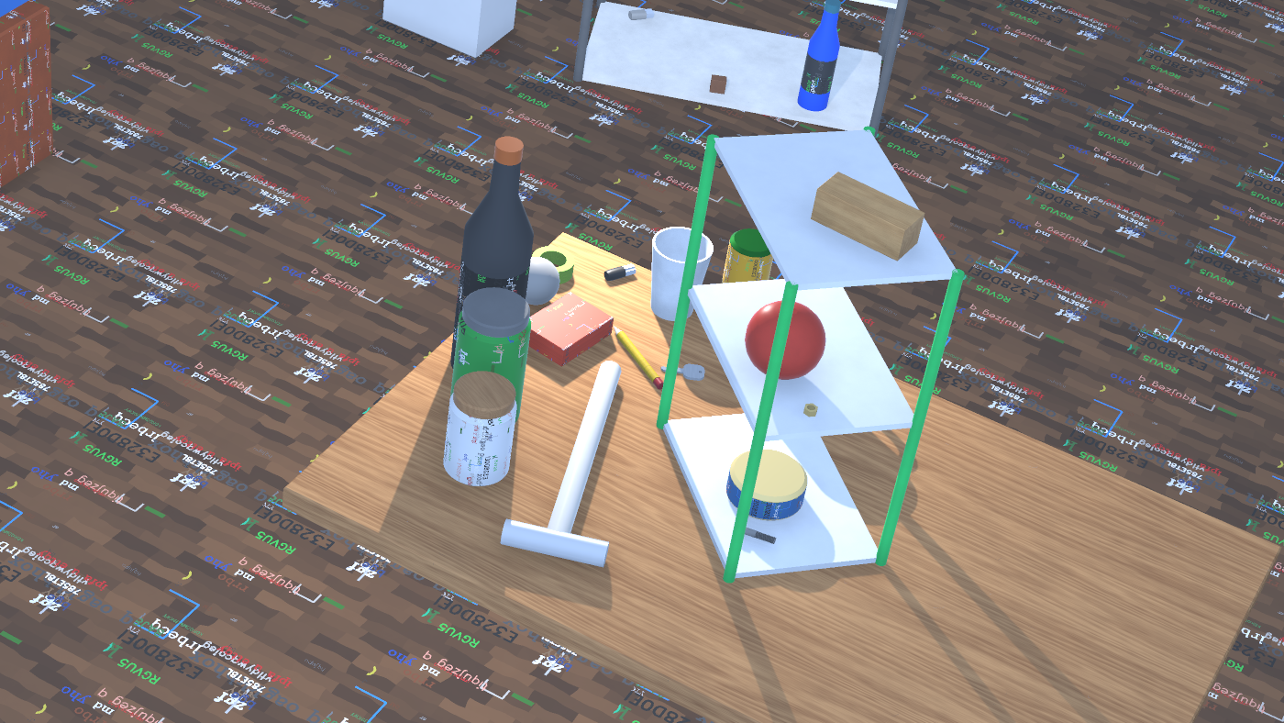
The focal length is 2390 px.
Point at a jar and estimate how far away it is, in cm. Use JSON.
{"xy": [480, 428], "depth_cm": 250.4}
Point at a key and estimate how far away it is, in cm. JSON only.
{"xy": [691, 372], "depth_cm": 275.8}
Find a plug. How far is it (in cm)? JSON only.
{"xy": [619, 272], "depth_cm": 287.6}
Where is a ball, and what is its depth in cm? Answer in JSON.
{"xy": [541, 281], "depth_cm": 278.5}
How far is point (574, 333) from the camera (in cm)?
275.0
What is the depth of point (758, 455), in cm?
238.8
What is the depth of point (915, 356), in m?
4.155
